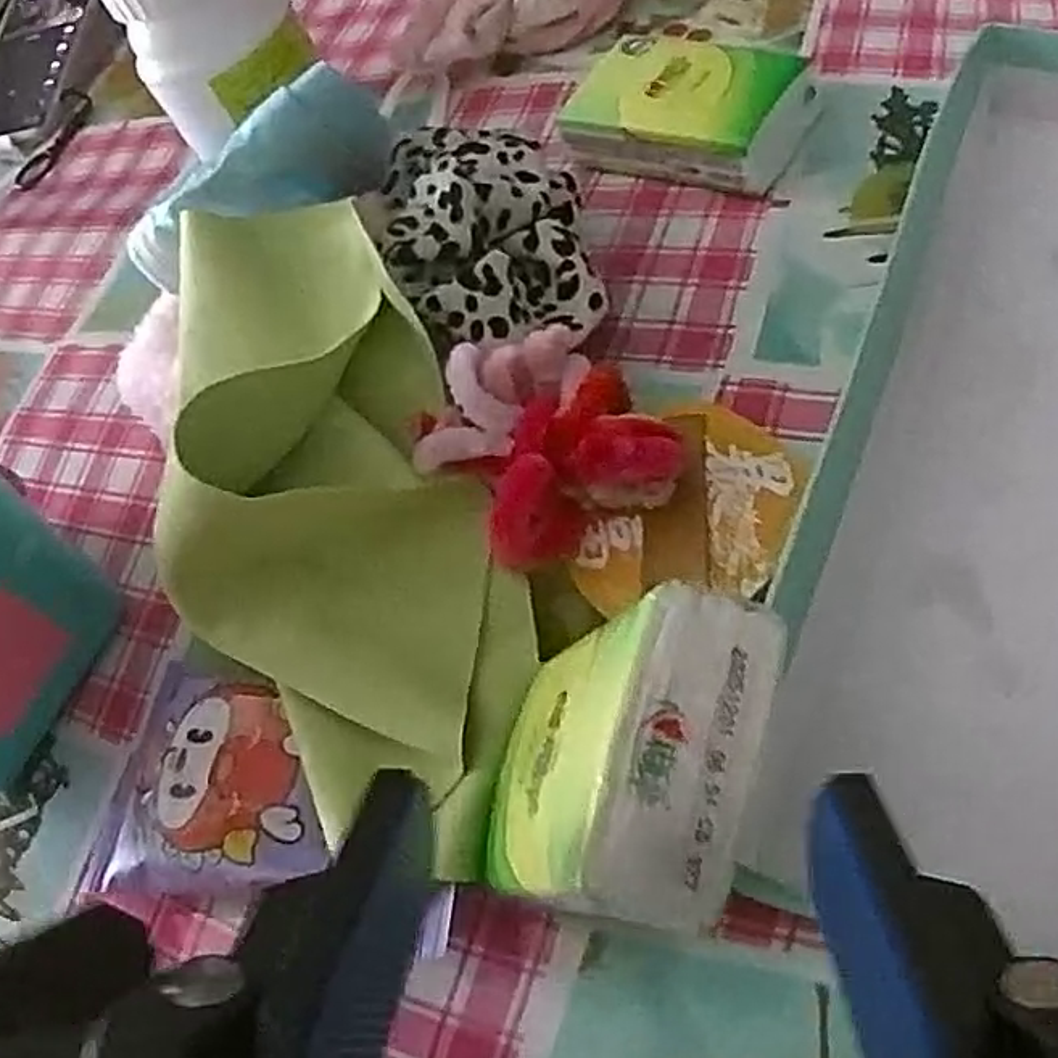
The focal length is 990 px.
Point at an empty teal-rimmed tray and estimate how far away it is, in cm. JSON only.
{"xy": [917, 298], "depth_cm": 22.1}
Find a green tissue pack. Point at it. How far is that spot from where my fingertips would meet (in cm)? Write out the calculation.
Where the fingertips would meet: pixel (621, 806), depth ≈ 12.9 cm
Green tissue pack: pixel (628, 751), depth ≈ 12.8 cm
Forward = object depth - fingertip depth = 12.8 - 12.9 = -0.1 cm
Right of the fingertips ≈ 0.1 cm
Down from the fingertips ≈ -0.8 cm
Total distance = √(forward² + right² + down²) = √((-0.1)² + 0.1² + (-0.8)²) = 0.8 cm
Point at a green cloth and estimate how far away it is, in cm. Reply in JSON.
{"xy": [337, 508], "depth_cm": 18.4}
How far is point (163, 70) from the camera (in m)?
0.280
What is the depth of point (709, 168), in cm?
25.7
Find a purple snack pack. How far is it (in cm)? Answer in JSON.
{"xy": [210, 781], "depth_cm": 19.2}
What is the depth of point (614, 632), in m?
0.145
